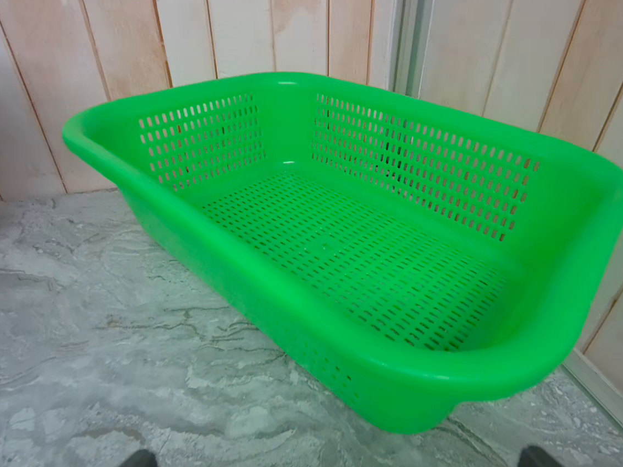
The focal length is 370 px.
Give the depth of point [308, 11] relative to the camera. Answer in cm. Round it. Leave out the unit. 43
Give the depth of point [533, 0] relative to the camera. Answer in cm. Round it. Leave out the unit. 30
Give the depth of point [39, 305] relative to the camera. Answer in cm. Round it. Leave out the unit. 29
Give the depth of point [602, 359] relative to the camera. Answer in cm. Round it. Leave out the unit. 28
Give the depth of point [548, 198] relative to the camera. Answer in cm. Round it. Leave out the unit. 28
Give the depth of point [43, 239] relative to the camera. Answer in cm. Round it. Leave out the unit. 37
